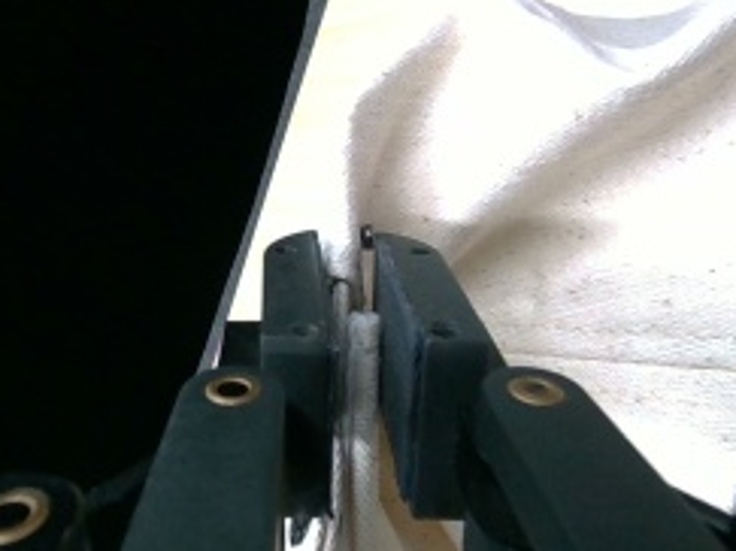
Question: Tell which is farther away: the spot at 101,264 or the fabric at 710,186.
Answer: The spot at 101,264, I'd say.

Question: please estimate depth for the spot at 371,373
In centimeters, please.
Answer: About 9.5 cm.

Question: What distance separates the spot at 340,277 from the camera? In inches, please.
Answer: The spot at 340,277 sits about 4.2 in away.

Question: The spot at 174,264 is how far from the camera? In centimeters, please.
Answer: It's roughly 127.6 cm from the lens.

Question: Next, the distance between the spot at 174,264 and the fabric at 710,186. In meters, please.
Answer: Roughly 1.192 m in a straight line.

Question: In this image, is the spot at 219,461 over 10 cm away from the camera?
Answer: no

